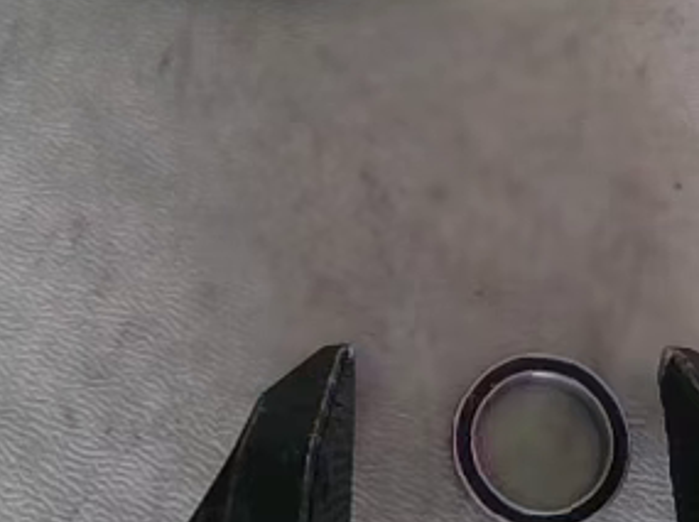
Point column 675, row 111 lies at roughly 123 millimeters from the camera.
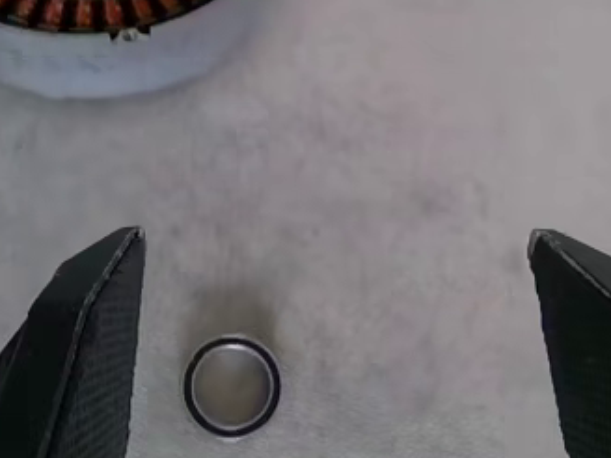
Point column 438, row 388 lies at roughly 158 millimeters from the camera.
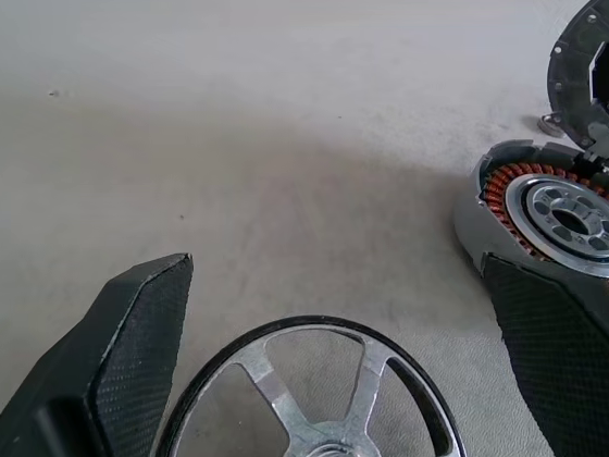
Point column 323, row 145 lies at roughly 222 millimeters from the camera.
